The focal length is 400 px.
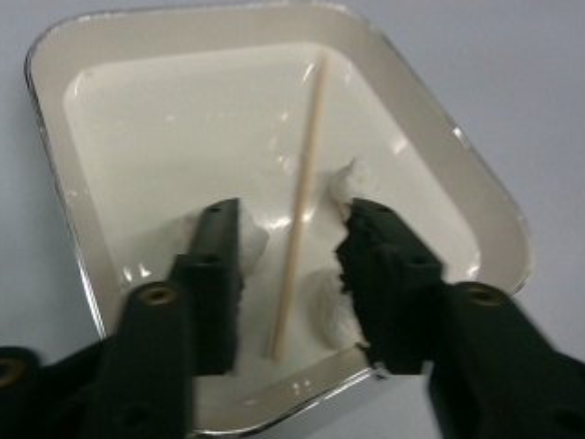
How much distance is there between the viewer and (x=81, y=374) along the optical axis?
0.058 metres

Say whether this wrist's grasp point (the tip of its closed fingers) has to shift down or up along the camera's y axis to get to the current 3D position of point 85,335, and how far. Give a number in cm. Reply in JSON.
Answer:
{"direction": "down", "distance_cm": 2.5}

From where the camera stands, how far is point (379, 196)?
0.534ft

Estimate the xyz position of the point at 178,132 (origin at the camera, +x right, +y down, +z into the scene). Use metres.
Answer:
(-0.044, -0.033, 0.148)

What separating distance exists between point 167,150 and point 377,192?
0.083m

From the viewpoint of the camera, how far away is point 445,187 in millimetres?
173

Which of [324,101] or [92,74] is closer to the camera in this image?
[92,74]

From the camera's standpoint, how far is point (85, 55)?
143 millimetres

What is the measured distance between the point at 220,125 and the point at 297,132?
0.032 metres

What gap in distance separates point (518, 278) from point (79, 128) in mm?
163

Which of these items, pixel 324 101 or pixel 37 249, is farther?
pixel 324 101

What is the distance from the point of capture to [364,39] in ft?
0.630

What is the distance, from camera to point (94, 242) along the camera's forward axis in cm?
11.0

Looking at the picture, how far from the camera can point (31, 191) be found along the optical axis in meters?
0.122

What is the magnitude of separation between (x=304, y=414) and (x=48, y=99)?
130mm

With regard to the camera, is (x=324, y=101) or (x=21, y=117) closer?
(x=21, y=117)

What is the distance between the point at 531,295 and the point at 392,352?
0.117 meters

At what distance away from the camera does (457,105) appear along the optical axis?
0.696 feet

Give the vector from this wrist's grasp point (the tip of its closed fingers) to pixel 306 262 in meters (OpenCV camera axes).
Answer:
(0.005, 0.007, 0.024)

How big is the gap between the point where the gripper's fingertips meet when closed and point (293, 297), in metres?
0.024

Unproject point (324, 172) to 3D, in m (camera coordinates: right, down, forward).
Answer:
(0.012, -0.019, 0.160)

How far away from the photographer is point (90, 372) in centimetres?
5.9

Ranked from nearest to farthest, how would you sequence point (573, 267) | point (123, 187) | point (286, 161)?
point (123, 187) → point (286, 161) → point (573, 267)

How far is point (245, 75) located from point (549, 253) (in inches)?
5.95

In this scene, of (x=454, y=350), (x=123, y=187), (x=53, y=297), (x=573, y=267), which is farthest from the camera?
(x=573, y=267)

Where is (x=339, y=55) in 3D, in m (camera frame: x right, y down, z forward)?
(0.023, -0.081, 0.199)

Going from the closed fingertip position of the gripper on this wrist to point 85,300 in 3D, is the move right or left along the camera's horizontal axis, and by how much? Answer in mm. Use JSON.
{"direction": "left", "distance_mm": 60}
